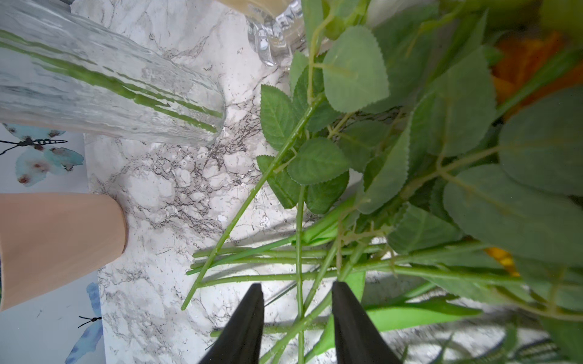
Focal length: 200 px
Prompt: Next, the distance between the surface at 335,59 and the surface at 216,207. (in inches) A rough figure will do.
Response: Around 8 in

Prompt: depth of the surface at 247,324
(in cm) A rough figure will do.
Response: Around 7 cm

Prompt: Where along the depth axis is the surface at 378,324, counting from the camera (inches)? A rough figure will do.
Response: Around 6 in

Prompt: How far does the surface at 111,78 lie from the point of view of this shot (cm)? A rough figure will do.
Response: Around 14 cm

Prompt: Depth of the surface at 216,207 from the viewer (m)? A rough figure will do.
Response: Around 0.24 m

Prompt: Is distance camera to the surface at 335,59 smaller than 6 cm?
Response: No

